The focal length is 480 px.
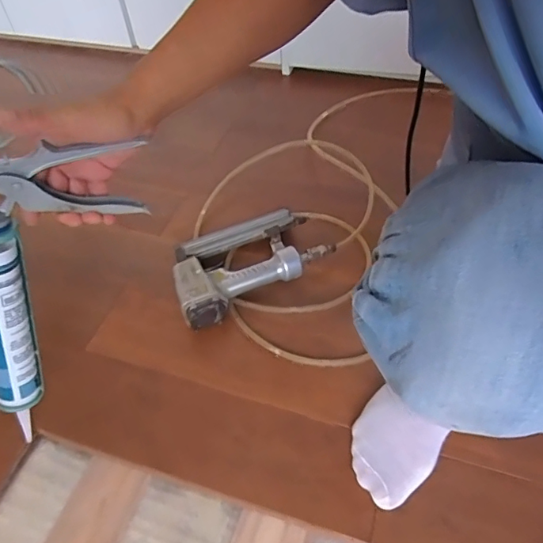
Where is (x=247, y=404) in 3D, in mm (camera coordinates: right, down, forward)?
(-33, 180, 642)

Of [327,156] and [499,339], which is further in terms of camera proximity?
[327,156]

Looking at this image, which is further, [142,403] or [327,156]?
[327,156]

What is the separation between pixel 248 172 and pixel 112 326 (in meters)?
0.374

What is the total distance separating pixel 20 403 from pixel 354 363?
1.364ft

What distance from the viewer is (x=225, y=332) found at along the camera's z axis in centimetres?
70.9

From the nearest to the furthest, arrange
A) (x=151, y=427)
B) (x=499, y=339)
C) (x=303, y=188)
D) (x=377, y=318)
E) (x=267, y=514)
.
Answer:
(x=499, y=339) → (x=377, y=318) → (x=267, y=514) → (x=151, y=427) → (x=303, y=188)

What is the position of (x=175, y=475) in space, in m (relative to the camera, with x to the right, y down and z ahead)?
(-0.119, 0.253, 0.591)

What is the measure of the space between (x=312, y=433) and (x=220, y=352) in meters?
0.178

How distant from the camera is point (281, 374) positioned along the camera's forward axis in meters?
0.667

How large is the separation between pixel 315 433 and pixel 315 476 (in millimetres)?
52

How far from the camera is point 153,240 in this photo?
80.8cm

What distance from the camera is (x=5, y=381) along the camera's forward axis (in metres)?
0.523

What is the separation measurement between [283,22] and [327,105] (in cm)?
75.3

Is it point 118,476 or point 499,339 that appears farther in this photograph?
point 118,476

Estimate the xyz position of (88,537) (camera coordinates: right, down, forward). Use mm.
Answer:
(-213, 309, 553)

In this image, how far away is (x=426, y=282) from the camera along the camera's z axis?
0.221 meters

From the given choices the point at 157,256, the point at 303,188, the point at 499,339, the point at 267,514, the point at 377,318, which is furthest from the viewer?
the point at 303,188

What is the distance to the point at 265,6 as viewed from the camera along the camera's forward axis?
0.444 meters

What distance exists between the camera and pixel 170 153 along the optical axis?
35.98 inches

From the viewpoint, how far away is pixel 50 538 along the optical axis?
0.554 m

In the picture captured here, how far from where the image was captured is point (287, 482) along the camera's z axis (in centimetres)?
56.4

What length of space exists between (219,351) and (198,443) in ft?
0.439
